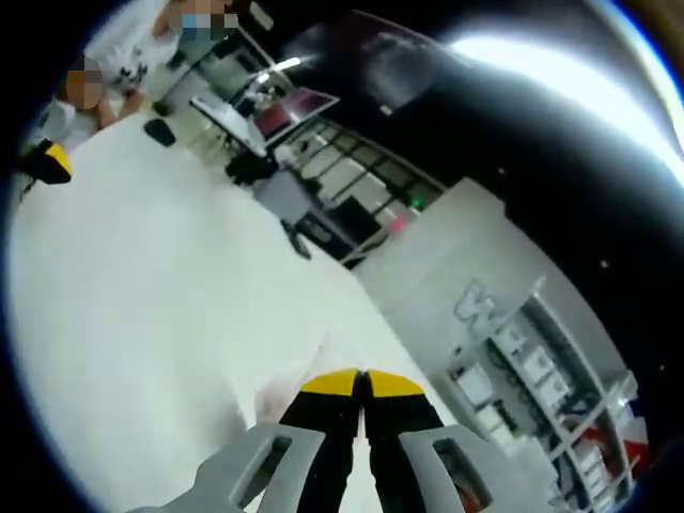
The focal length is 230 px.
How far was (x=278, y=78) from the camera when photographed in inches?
131.83

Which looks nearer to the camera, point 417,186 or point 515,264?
point 515,264

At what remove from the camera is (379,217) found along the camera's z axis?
3.873 metres

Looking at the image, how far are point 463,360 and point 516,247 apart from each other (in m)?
1.565

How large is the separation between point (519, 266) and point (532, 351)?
1216 millimetres

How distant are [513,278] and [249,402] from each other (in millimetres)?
2917

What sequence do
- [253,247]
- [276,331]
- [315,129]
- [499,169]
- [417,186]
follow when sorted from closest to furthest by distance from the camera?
[276,331]
[253,247]
[499,169]
[417,186]
[315,129]

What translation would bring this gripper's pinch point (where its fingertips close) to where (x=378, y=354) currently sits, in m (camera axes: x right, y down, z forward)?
(0.057, 0.208, 0.511)

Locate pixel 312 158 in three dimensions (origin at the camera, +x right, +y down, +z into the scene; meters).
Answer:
(-1.011, -2.506, 4.820)

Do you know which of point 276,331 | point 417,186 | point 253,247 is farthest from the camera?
point 417,186

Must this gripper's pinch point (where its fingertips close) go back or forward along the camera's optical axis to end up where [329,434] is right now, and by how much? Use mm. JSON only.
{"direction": "back", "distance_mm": 73}

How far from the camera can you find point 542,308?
155.7 cm

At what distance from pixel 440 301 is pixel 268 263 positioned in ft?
8.029

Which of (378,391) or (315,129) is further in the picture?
(315,129)

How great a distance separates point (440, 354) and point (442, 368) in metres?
0.171

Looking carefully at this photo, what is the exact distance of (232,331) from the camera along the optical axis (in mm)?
241

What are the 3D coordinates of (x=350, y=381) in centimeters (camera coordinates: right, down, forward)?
(-0.3, 5.0, 8.9)

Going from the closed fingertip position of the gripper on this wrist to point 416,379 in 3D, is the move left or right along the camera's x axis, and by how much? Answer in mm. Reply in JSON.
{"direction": "right", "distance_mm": 215}

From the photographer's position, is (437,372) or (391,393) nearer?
(391,393)

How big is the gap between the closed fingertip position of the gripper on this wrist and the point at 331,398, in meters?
0.056

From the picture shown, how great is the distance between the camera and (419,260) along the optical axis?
2722 millimetres

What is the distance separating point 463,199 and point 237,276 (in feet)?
9.999

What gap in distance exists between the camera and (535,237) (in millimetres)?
2254

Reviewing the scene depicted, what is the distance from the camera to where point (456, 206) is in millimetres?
2733

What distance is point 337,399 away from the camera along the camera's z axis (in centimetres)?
7.5

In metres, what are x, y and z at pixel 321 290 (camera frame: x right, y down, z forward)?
(-0.096, 0.067, 0.621)

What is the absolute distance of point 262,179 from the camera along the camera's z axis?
2.710 meters
